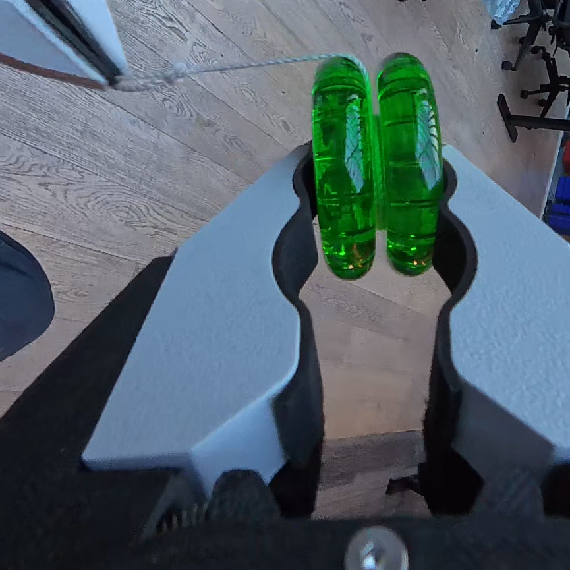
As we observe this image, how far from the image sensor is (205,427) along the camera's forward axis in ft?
0.239

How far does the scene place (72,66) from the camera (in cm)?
13.5

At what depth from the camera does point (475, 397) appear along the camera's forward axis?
7.0cm

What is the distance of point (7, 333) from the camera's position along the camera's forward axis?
27.41 inches

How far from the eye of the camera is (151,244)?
149.0cm

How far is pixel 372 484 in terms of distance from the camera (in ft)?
9.992

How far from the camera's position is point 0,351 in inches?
27.56

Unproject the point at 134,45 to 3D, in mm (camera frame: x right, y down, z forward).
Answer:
(-346, -579, 1272)

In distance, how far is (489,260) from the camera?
0.088 m

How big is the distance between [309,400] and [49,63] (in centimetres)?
10.8

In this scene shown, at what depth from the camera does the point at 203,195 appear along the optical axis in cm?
157.1

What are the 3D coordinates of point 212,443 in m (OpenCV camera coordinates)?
(-0.007, 0.018, 0.071)

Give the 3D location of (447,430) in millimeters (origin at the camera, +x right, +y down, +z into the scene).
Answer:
(25, 21, 80)
